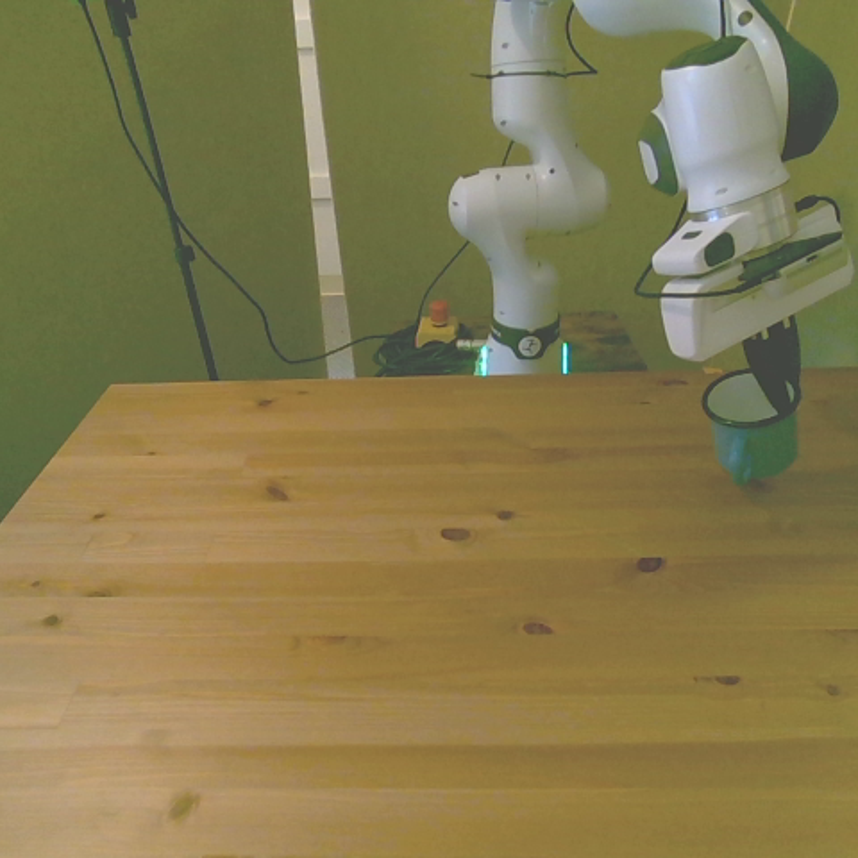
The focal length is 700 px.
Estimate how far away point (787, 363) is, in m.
0.681
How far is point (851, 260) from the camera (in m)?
0.672
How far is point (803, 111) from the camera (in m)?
0.645
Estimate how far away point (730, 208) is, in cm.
60.8
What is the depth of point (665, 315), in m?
0.653
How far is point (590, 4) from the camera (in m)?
0.764
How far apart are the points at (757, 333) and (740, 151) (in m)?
0.169
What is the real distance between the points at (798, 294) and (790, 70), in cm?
20.4
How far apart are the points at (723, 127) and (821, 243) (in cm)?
16.6
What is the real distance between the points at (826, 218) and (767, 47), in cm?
17.9
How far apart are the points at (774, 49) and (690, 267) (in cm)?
25.3
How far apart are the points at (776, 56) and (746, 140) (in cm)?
15.1
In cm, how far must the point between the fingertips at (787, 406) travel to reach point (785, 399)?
2.0
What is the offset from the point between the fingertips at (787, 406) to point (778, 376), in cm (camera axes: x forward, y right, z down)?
-2.4, -2.1, -2.9
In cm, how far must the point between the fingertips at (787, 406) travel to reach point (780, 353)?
6.3
